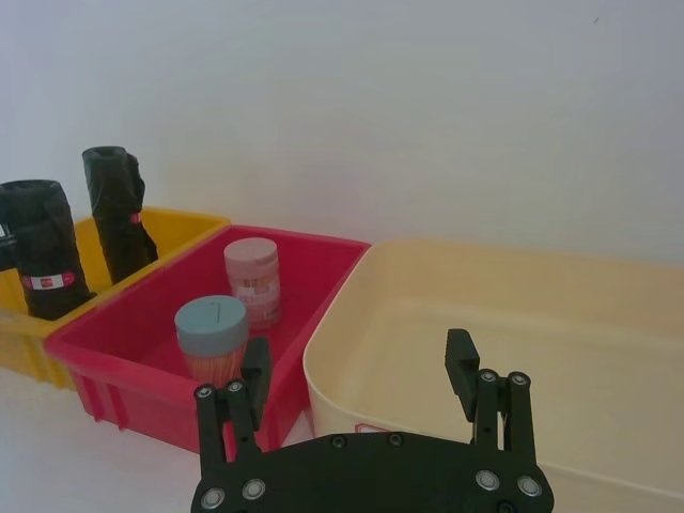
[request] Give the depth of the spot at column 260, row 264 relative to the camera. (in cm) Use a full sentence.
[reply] The camera is separated from the spot at column 260, row 264 by 38.2 cm.
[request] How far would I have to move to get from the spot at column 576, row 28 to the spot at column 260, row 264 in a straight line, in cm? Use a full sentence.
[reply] The Euclidean distance from the spot at column 576, row 28 to the spot at column 260, row 264 measures 35.5 cm.
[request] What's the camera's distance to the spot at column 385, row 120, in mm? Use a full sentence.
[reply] From the viewpoint of this photo, the spot at column 385, row 120 is 459 mm away.
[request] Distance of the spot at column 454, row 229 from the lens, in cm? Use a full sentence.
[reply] The depth of the spot at column 454, row 229 is 48.7 cm.
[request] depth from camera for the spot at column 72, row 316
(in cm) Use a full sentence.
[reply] From where the picture was taken, the spot at column 72, row 316 is about 31.8 cm away.
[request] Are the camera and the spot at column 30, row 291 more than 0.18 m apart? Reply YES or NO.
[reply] YES
